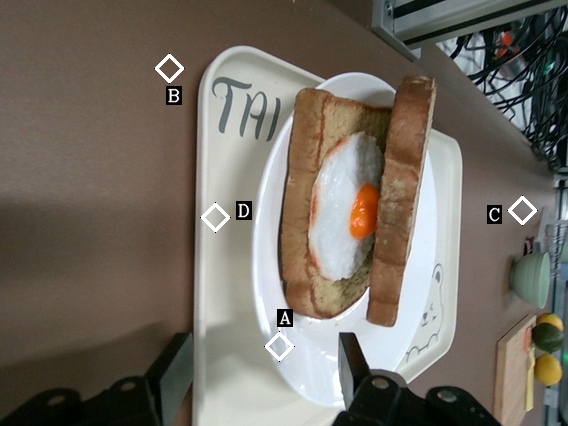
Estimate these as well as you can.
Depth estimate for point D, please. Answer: 7 in
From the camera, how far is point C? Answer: 31 in
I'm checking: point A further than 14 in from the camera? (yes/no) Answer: no
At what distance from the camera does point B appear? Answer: 7 in
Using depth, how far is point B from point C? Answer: 35 in
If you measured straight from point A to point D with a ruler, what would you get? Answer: 3 in
